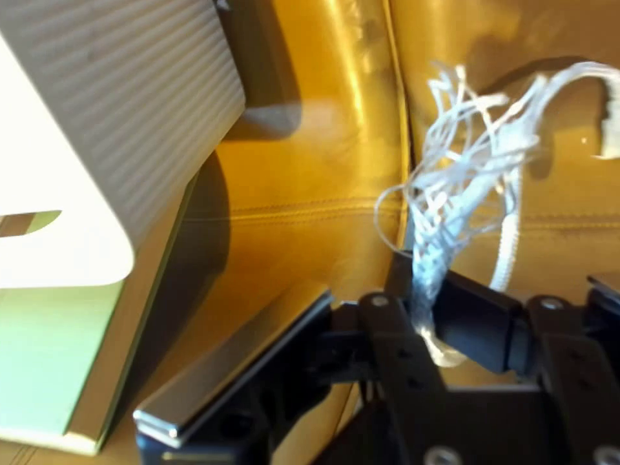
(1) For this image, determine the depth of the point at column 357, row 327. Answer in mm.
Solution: 125 millimetres
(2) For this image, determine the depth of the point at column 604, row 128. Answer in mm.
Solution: 245 millimetres
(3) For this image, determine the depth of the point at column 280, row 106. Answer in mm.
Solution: 308 millimetres
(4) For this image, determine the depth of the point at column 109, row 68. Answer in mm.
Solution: 196 millimetres
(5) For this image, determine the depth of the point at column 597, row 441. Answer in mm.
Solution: 71 millimetres
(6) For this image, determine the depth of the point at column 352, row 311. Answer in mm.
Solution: 131 millimetres
